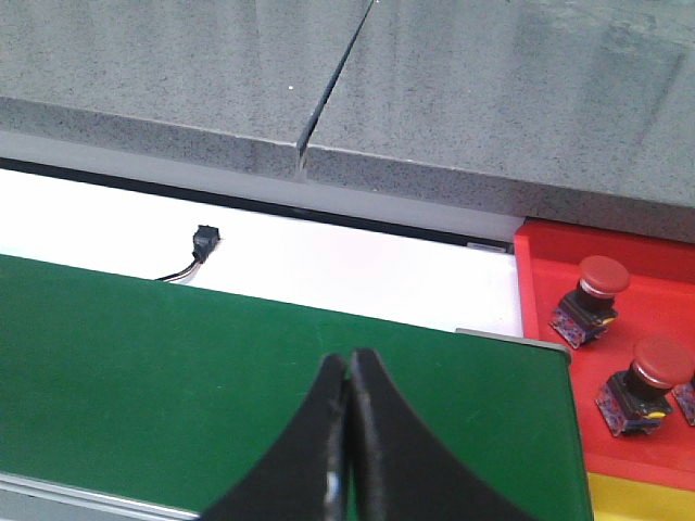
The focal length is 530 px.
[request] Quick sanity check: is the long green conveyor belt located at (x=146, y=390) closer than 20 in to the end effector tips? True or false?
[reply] true
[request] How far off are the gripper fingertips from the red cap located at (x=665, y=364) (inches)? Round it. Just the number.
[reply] 13
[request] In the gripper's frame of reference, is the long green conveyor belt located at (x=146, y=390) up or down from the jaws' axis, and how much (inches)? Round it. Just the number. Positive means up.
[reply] -5
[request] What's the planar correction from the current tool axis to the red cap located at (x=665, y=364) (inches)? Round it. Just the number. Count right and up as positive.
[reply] 8, -5
